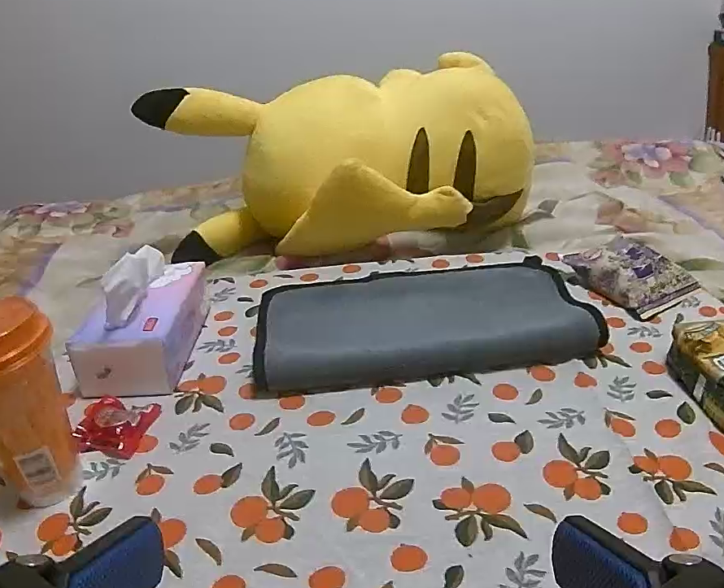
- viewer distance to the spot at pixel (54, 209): 0.997 m
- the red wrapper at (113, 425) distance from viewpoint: 0.430 m
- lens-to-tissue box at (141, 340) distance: 0.468 m
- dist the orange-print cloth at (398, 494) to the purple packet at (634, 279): 0.362 m
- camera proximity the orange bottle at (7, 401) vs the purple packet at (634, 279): the orange bottle
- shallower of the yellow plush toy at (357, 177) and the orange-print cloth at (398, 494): the orange-print cloth
